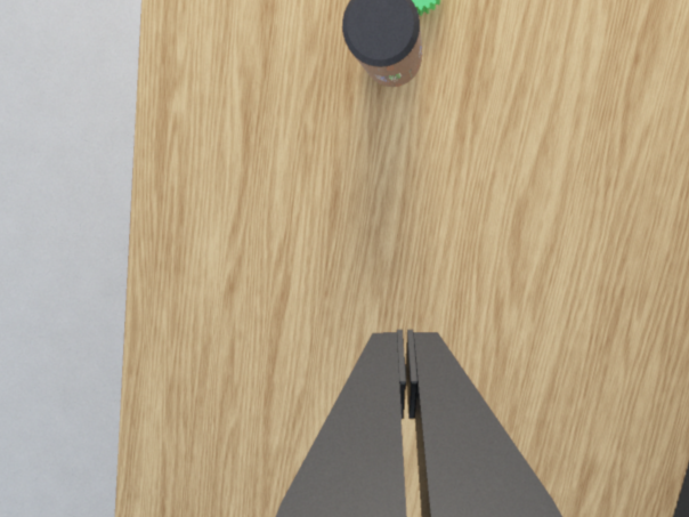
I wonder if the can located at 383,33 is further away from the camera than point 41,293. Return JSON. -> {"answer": false}
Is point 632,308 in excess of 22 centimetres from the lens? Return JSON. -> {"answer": true}
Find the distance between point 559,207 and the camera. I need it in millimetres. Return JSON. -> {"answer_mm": 500}
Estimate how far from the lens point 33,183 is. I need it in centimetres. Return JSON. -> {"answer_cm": 141.7}
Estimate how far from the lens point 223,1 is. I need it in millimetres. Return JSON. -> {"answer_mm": 511}
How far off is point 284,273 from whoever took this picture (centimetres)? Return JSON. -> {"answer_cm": 55.3}
